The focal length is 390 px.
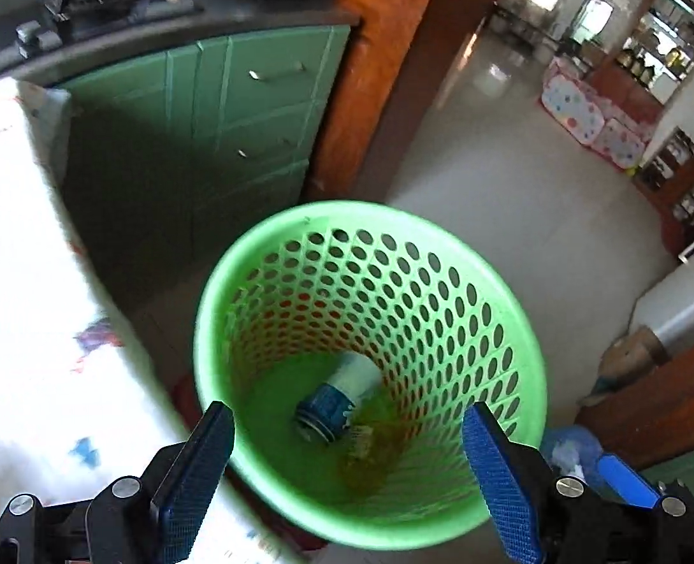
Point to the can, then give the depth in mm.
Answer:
(338, 399), 426 mm

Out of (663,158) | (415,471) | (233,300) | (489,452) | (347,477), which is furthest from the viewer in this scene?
(663,158)

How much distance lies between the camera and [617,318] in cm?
166.0

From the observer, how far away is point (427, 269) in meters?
0.372

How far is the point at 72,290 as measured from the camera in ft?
0.668

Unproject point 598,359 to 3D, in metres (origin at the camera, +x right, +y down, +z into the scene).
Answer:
(1.103, 0.322, 1.449)

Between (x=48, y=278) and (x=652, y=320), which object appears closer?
(x=48, y=278)

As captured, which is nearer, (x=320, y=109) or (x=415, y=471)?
(x=415, y=471)

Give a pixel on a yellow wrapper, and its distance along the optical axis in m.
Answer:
[369, 462], 0.400 m

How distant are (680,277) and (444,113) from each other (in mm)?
1683

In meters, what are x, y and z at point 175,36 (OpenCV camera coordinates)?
(-0.283, -0.412, 0.515)

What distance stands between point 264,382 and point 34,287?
297 millimetres

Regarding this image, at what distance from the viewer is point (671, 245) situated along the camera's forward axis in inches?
97.18

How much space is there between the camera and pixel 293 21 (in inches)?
26.26

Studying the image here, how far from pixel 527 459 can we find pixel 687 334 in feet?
5.812

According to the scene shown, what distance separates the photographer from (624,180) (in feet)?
9.672

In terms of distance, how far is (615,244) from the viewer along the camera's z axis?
2099 mm

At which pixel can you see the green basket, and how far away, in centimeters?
[513,341], 32.1 centimeters

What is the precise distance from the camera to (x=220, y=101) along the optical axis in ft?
2.282

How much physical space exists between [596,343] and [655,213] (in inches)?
94.76
